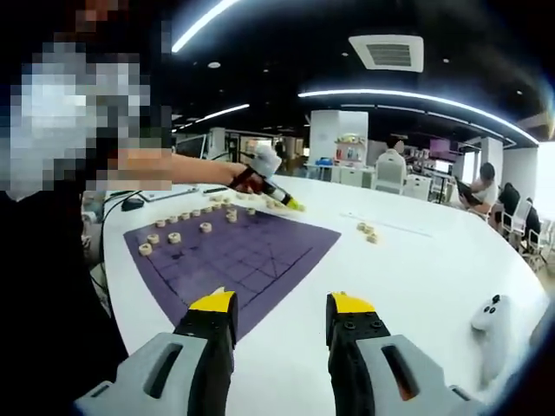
Which one's further back, the mat located at (x=244, y=256) or pixel (x=274, y=60)?

pixel (x=274, y=60)

Pixel (x=381, y=107) is how far from the camera? [inches]

155.1 in

How distant is pixel (x=257, y=341) from the mat located at (x=244, y=256)? [inches]

6.5 in

closer to camera: pixel (x=244, y=343) or pixel (x=341, y=71)?

pixel (x=244, y=343)

Please report the distance between the lens and pixel (x=257, y=342). [inches]

5.7 in

Figure out whether pixel (x=212, y=269) or pixel (x=257, y=341) is nearer the camera.

pixel (x=257, y=341)

Compute the norm of the vector from pixel (x=257, y=342) to pixel (x=274, y=60). [inches]

133.7 in

